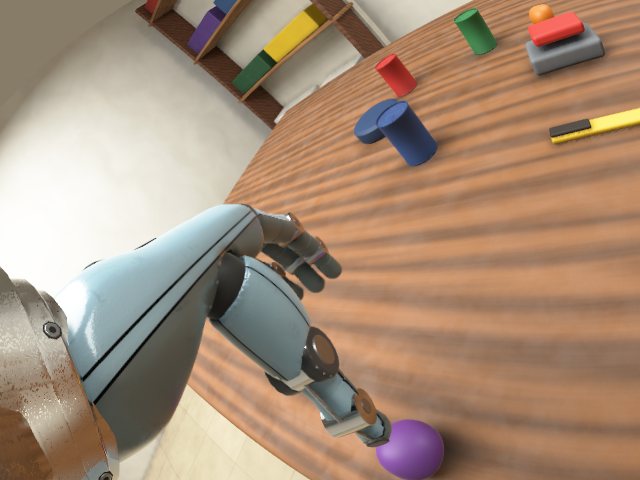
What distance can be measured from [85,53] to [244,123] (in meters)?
1.806

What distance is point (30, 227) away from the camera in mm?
1709

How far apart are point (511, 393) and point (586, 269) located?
0.441 feet

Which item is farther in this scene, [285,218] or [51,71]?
[51,71]

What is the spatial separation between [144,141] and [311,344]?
9.448 ft

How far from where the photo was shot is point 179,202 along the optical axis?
2.572m

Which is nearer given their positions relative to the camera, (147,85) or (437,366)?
(437,366)

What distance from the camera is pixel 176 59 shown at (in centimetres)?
262.1

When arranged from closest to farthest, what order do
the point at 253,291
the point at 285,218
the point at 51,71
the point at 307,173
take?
the point at 253,291
the point at 285,218
the point at 307,173
the point at 51,71

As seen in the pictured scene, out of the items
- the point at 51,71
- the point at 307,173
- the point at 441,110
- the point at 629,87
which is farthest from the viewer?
the point at 51,71

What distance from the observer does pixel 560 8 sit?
0.448m

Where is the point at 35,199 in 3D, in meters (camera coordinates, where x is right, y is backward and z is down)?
(-2.176, -1.747, -0.310)

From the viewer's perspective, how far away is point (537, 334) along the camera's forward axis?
0.233 m

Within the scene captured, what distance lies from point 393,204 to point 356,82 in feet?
2.593

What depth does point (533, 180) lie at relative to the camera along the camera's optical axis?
0.325 meters

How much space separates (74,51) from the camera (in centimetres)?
192.9

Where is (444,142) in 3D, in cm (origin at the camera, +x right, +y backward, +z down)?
(21.2, -49.9, -16.6)

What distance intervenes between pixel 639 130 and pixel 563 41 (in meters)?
0.237

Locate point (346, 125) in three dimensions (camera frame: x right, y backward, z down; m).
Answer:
(0.076, -0.874, -0.328)

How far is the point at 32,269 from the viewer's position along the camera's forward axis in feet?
5.554

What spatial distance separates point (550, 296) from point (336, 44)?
2.620 m

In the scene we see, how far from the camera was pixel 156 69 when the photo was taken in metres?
2.482
